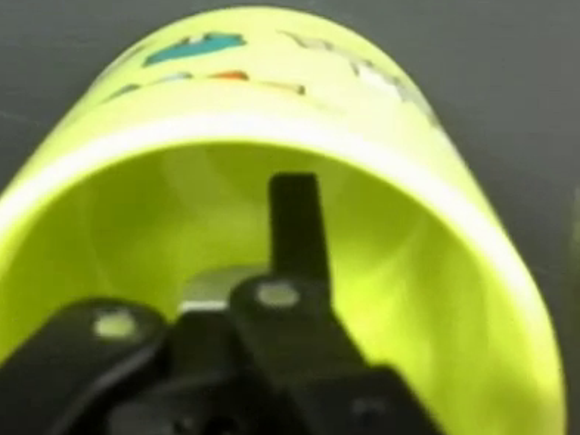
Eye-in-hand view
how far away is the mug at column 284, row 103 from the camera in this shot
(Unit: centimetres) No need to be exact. 14
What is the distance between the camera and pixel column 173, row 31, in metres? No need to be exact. 0.20
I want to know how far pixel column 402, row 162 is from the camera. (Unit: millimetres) 132
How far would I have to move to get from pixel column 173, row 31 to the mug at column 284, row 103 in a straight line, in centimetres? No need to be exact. 7
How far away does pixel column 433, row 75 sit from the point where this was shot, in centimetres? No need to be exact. 23
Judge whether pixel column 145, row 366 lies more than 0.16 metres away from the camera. No.
